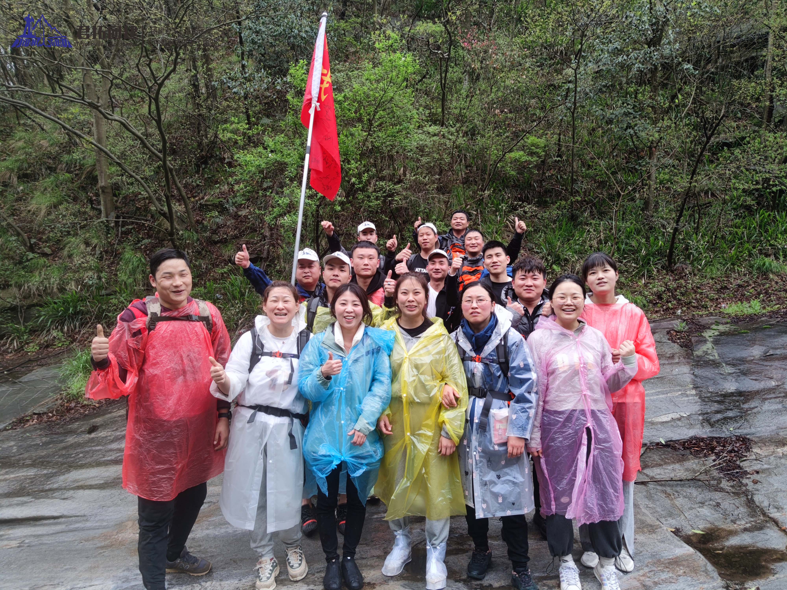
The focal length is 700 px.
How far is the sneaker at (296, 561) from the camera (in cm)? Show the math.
Opposite edges: (292, 548), (300, 580)
Real size across the view ≈ 17.5 cm
Size in pixels = √((300 − 292)² + (580 − 548)²) = 33 px
Distance = focal length × real size / size in pixels = 700 × 17.5 / 33 = 371.2 cm
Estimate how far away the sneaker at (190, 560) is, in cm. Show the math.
Opposite edges: (166, 561), (212, 566)
Real size across the view ≈ 24.2 cm
Size in pixels = √((212 − 166)² + (566 − 561)²) = 46 px
Distance = focal length × real size / size in pixels = 700 × 24.2 / 46 = 368.3 cm
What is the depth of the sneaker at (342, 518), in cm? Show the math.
Opposite edges: (343, 502), (341, 534)
Real size across the view ≈ 20.3 cm
Size in pixels = √((343 − 341)² + (534 − 502)²) = 32 px
Distance = focal length × real size / size in pixels = 700 × 20.3 / 32 = 444.1 cm
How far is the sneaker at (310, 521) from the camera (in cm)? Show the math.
Opposite edges: (308, 502), (309, 536)
Real size across the view ≈ 20.9 cm
Size in pixels = √((309 − 308)² + (536 − 502)²) = 34 px
Distance = focal length × real size / size in pixels = 700 × 20.9 / 34 = 430.3 cm
